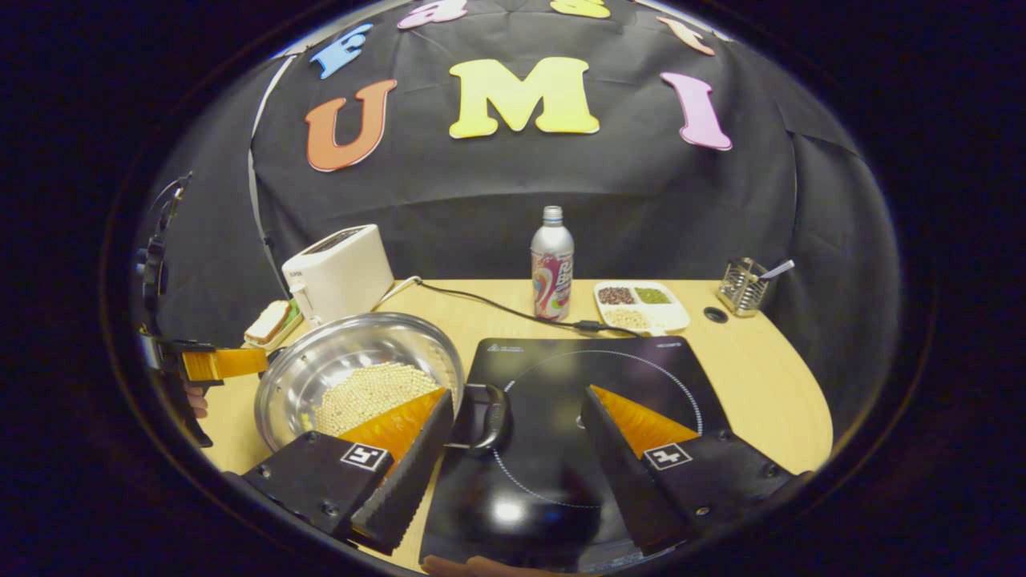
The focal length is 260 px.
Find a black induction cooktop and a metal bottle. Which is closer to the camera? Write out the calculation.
Black induction cooktop: at (608, 373), depth ≈ 26.4 cm
Metal bottle: at (552, 265), depth ≈ 37.7 cm
Comparison: 26.4 < 37.7
Answer: black induction cooktop
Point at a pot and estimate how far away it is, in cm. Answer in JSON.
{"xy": [344, 361], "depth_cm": 29.5}
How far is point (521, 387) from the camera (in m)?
0.262
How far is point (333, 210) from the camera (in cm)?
57.5
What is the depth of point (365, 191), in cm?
55.3
